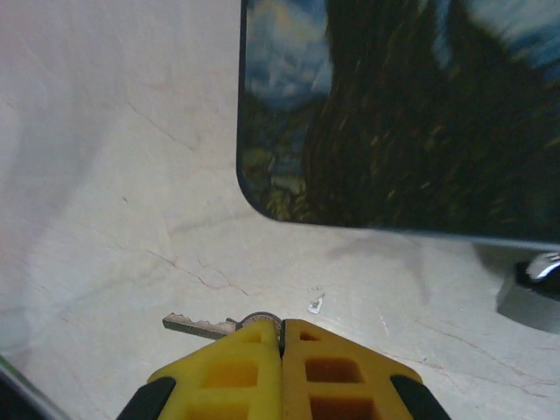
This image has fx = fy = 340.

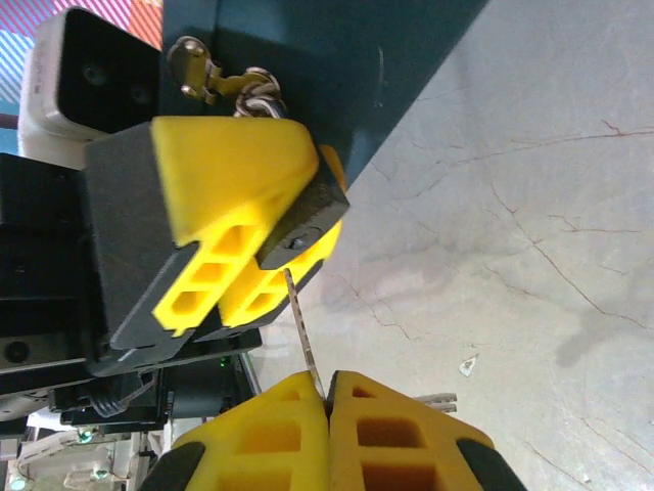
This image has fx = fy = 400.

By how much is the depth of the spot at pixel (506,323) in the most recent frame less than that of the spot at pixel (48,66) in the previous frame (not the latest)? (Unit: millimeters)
104 mm
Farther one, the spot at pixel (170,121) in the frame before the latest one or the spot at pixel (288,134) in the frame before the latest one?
the spot at pixel (170,121) in the frame before the latest one
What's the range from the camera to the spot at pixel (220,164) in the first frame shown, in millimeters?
182 mm
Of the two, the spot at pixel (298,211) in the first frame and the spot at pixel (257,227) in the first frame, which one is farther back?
the spot at pixel (257,227) in the first frame
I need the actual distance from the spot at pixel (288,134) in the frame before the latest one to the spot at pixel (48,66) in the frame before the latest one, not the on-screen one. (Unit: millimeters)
249 mm
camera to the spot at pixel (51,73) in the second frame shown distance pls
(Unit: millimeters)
136 mm
